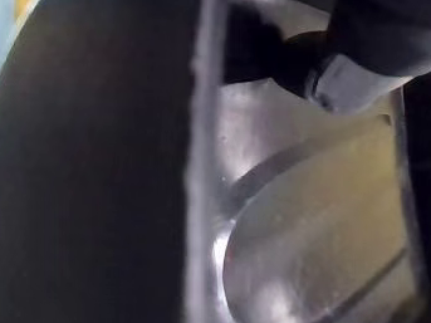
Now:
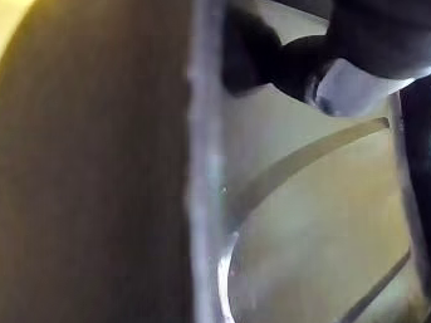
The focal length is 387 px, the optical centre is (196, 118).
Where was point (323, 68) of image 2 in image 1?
on the gripper
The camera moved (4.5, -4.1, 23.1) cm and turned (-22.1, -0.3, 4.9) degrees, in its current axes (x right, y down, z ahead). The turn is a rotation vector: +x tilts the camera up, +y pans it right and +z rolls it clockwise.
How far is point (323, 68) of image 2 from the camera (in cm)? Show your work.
In image 1: it moves with the camera, so can't triangulate
Depth by eye ≈ 11.5 cm
